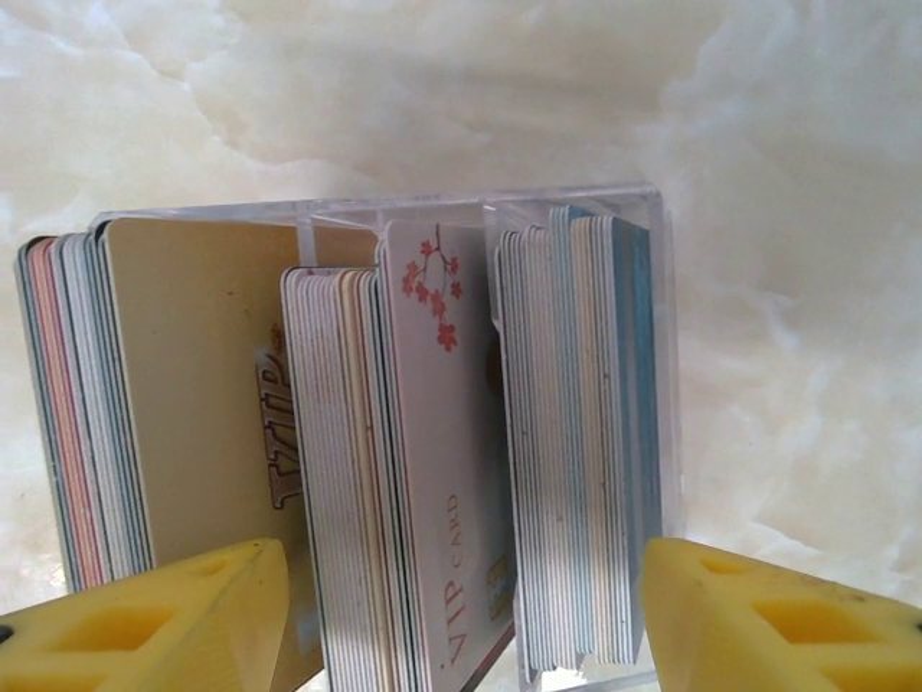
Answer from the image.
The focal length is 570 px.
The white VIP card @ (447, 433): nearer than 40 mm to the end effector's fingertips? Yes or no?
yes
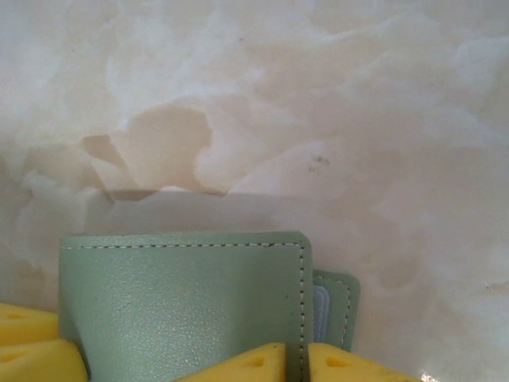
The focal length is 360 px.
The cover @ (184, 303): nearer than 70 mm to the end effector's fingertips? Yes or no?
yes
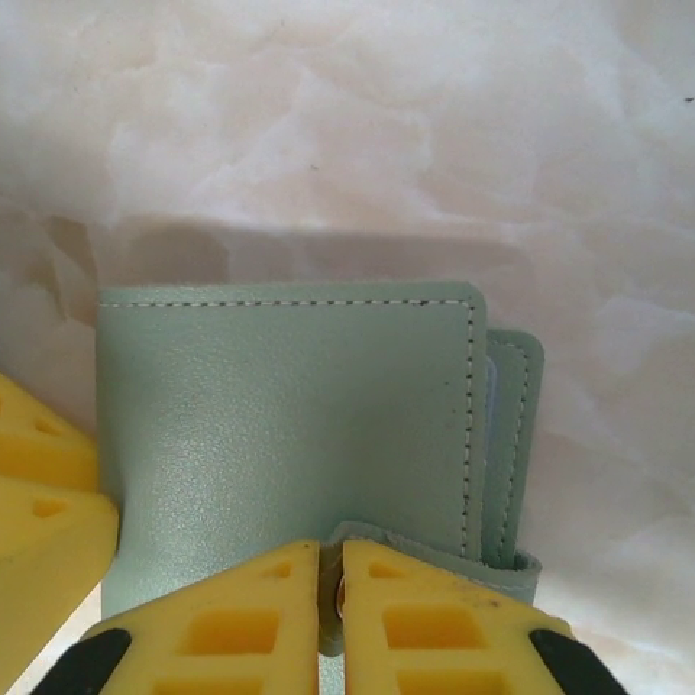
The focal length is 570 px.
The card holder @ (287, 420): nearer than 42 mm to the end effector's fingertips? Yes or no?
yes
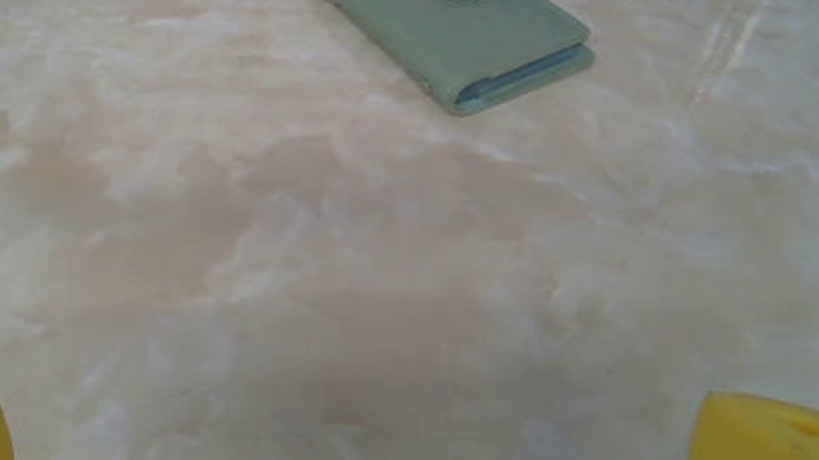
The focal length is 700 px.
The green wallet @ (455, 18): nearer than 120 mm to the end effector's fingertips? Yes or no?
no
